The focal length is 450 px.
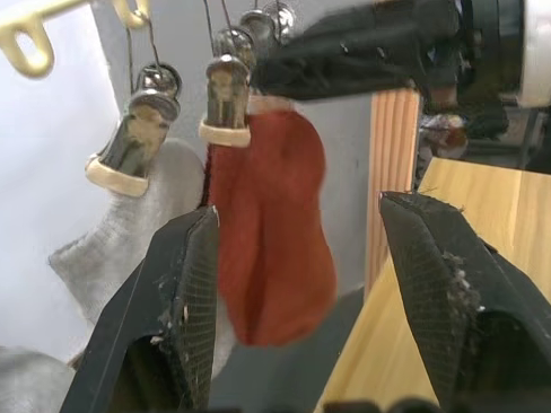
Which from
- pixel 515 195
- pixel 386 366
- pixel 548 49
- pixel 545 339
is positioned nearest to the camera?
pixel 545 339

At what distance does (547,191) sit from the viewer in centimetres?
46.6

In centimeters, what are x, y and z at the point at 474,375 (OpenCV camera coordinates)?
(3.1, 2.6, 7.0)

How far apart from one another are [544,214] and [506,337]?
1.448 feet

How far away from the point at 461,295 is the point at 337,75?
4.59 inches

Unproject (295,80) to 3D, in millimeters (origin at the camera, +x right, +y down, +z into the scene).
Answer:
(8, -49, 171)

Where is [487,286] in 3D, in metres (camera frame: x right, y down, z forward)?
(0.032, 0.012, 0.068)

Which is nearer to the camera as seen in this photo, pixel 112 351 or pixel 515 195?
pixel 112 351

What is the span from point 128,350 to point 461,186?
490 mm

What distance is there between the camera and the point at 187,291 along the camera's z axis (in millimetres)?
73

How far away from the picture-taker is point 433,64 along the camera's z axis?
15.5 centimetres

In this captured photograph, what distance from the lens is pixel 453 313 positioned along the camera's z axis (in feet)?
0.23

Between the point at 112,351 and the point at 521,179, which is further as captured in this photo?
the point at 521,179

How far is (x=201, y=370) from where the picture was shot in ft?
0.26

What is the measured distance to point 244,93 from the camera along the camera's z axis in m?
0.16

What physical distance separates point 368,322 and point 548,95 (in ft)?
0.76

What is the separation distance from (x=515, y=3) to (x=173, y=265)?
0.14 meters

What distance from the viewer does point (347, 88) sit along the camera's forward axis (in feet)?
0.56

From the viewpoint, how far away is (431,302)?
77 millimetres

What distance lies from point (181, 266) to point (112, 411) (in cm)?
2.4

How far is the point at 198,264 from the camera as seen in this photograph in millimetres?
80

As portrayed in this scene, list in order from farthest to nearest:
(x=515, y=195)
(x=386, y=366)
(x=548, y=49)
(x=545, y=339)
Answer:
(x=515, y=195) > (x=386, y=366) > (x=548, y=49) > (x=545, y=339)

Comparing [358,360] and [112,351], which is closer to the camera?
[112,351]
